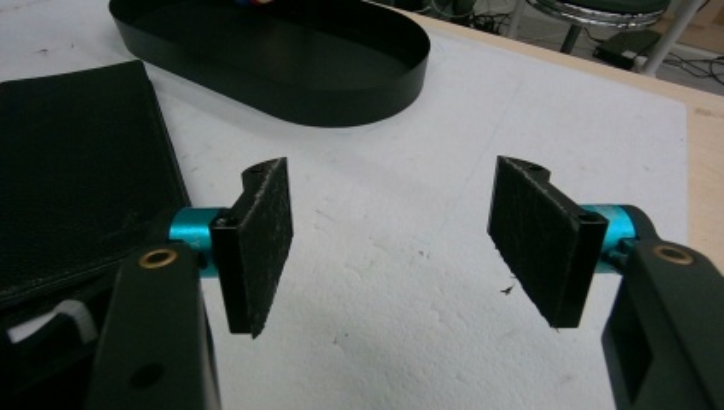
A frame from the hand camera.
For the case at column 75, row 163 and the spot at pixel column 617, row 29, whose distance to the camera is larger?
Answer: The spot at pixel column 617, row 29.
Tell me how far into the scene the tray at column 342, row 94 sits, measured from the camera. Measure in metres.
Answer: 0.242 m.
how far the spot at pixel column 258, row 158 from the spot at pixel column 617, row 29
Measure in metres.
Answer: 0.937 m.
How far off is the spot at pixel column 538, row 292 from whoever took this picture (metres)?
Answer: 0.089 m.
